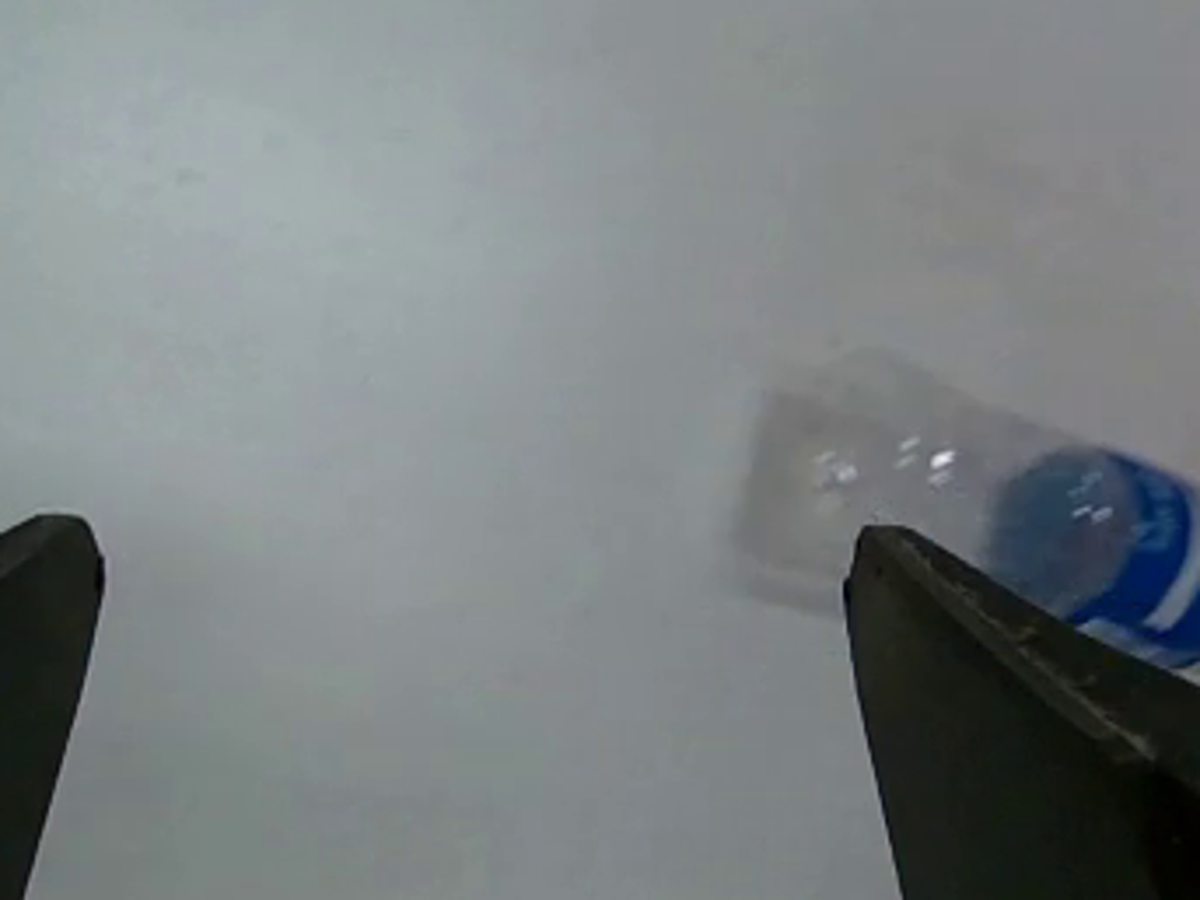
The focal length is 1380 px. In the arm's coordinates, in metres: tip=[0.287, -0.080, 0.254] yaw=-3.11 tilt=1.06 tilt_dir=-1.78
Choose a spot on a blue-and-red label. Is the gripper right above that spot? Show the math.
Blue-and-red label: pixel (1198, 593)
Where the gripper would land: (160, 561)
Error right in the picture ~ 0.306 m
Error up in the picture ~ -0.009 m
Picture right, in the arm's axes = (cos(yaw), sin(yaw)) = (cos(-3.11), sin(-3.11)) = (-1.000, -0.032)
Picture up, in the arm's axes = (-sin(yaw), cos(yaw)) = (0.032, -1.000)
Move = error right * picture right + error up * picture up = 0.306 * (-1.000, -0.032) + (-0.009) * (0.032, -1.000) = (-0.306, -0.001) m
New position = tip + move = (0.287, -0.080) + (-0.306, -0.001) = (-0.019, -0.081) m
Distance to move = sqrt((-0.306)**2 + (-0.001)**2) = 0.306 m
Lined up (within 0.02 m)? 0.306 >= 0.02, so no
